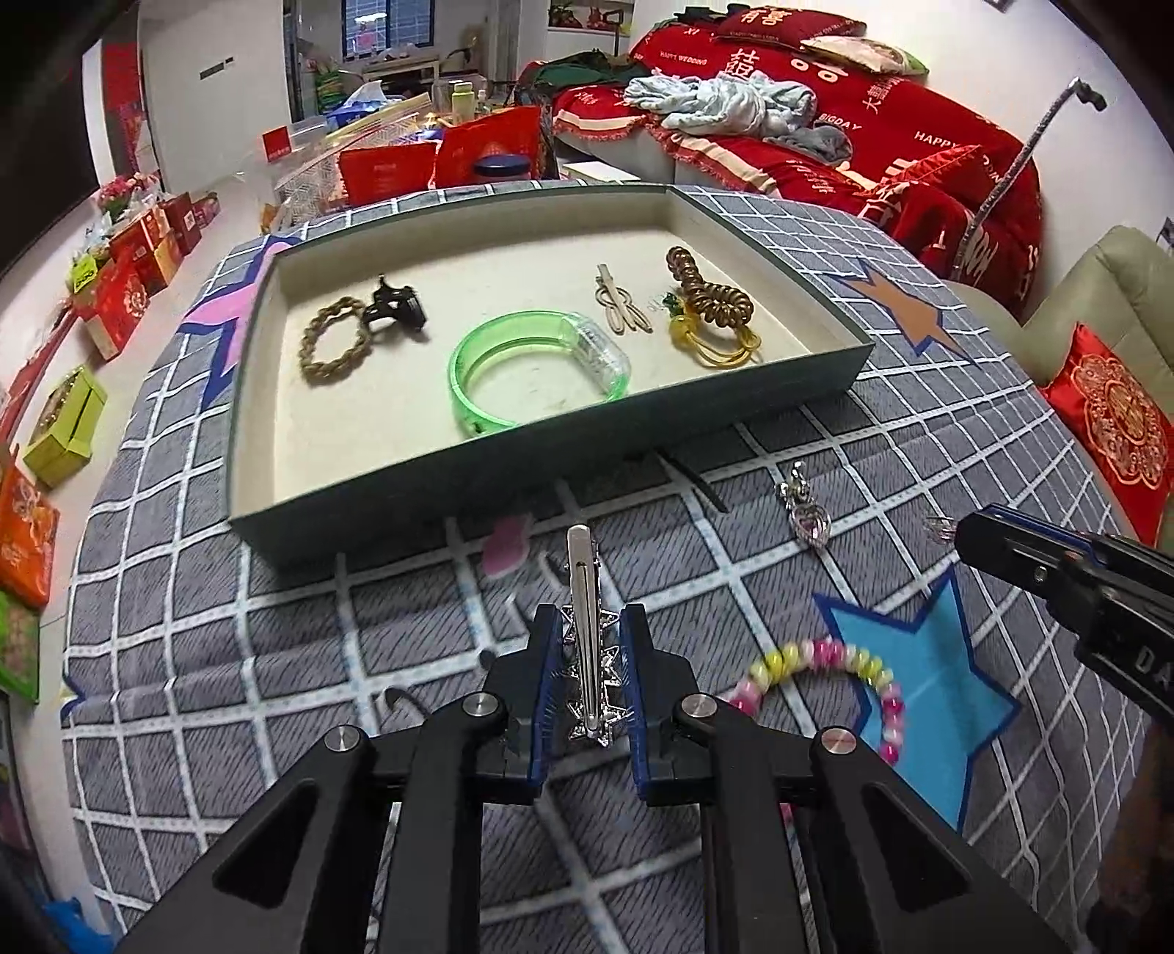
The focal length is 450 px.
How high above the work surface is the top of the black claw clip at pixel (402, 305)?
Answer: Approx. 2.3 cm
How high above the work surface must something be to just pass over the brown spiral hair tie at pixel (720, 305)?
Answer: Approx. 3.1 cm
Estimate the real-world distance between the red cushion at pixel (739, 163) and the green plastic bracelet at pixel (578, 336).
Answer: Approx. 127.5 cm
